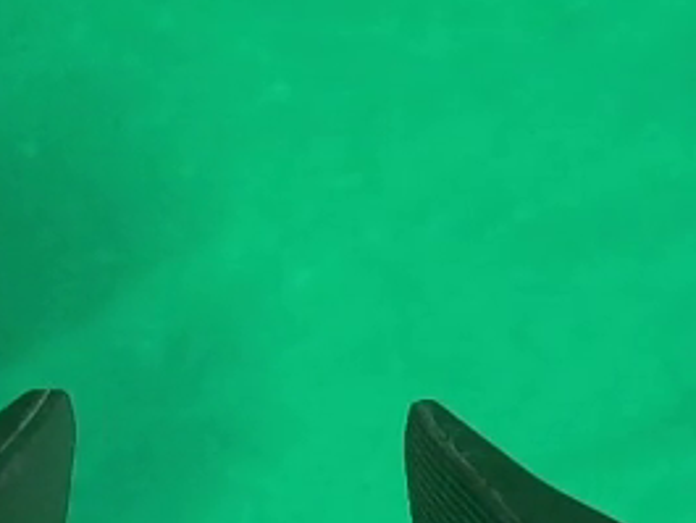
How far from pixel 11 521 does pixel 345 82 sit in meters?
0.10

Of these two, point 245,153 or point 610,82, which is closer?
point 245,153

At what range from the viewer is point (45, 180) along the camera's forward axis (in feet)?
0.54

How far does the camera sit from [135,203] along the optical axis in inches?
6.81

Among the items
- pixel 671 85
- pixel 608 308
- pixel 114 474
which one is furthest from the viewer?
pixel 608 308

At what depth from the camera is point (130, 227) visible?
0.571 feet

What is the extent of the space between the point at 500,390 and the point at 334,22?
0.325ft

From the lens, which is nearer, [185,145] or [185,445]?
[185,145]

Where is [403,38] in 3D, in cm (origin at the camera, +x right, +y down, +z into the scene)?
(0.9, -3.9, 18.4)

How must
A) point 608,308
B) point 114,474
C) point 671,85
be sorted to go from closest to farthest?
point 114,474 < point 671,85 < point 608,308

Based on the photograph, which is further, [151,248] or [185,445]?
[185,445]

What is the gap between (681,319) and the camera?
0.26 metres

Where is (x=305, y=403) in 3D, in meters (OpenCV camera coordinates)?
(-0.009, 0.029, 0.210)

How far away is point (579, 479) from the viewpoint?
10.39 inches

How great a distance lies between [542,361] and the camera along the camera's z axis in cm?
23.9

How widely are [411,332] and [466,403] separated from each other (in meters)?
0.03

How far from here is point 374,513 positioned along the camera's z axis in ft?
0.77

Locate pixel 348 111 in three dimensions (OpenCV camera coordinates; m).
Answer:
(0.000, -0.026, 0.185)

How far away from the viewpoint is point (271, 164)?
7.18 inches

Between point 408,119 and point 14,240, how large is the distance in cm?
7.4

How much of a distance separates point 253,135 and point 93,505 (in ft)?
0.26

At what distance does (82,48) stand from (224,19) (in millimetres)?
24

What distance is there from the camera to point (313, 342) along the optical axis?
204 millimetres
